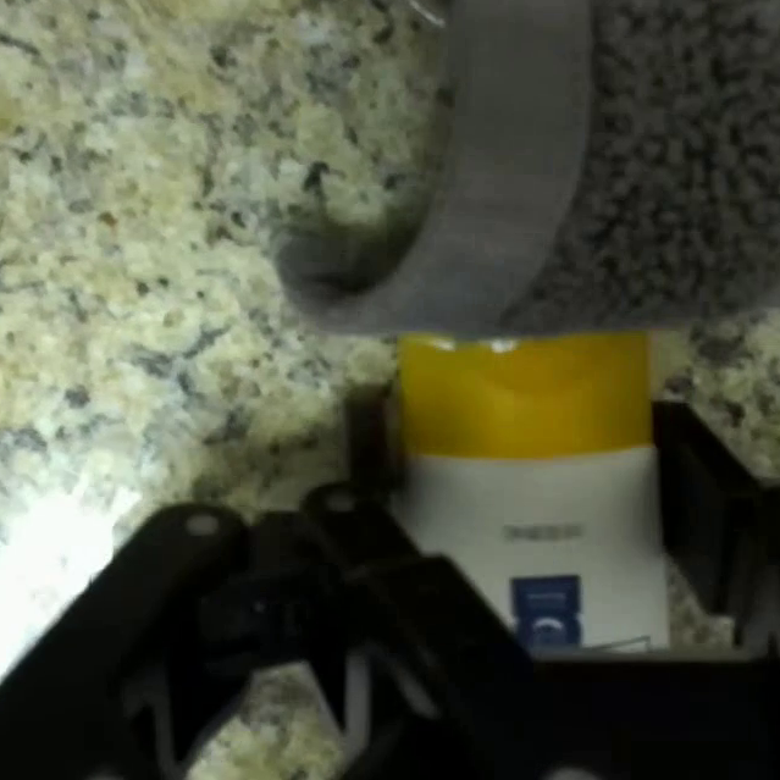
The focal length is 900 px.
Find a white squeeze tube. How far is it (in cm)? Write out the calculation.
Position in the image: (529, 501)
Opposite edges: (399, 495), (657, 492)
Apparent size = sqrt((657 - 399)**2 + (495 - 492)**2) = 258 px
True size ~ 4.3 cm
Depth = focal length * true size / apparent size = 900 * 4.3 / 258 = 15.0 cm
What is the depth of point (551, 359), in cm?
14.0
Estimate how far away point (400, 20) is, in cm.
17.4
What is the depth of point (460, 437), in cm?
14.3
